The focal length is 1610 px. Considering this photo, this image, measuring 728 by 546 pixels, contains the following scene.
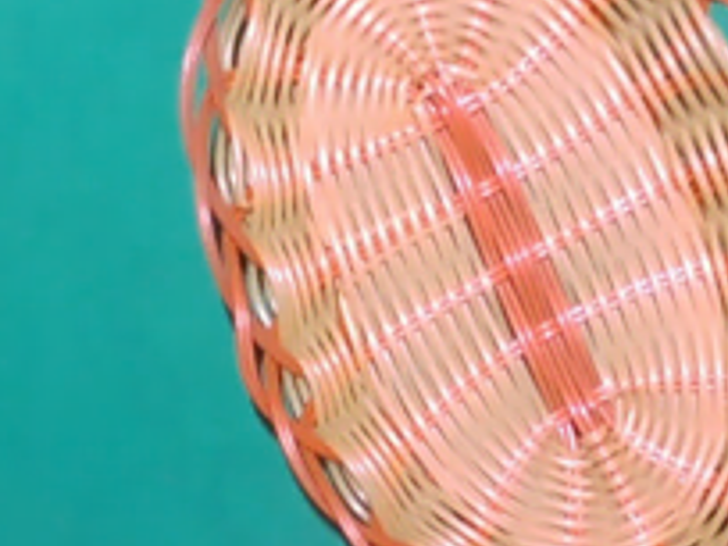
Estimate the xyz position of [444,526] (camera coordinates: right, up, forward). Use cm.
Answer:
(2.0, -6.4, 40.2)

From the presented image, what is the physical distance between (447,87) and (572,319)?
2.67 inches

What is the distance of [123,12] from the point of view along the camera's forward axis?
1.405 feet

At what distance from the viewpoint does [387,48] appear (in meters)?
0.420

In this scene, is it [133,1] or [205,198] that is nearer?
[205,198]

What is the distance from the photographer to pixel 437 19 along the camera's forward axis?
0.422 m

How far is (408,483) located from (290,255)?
0.212 ft

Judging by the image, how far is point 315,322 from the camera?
1.337 feet

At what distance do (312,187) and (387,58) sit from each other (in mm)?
39

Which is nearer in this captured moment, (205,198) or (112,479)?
(205,198)

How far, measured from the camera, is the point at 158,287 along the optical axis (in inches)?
16.73

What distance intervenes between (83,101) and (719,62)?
0.163 meters

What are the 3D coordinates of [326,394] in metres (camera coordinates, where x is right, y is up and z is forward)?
(-0.009, -0.030, 0.402)

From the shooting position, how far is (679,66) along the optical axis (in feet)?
1.355

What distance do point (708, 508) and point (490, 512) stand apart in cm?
5.5

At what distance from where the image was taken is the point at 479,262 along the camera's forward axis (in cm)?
42.0

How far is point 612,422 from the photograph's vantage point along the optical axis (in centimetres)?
41.5

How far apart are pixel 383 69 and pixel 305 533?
0.402ft

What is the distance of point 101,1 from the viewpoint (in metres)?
0.428

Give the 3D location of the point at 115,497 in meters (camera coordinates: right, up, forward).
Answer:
(-0.066, -0.059, 0.421)
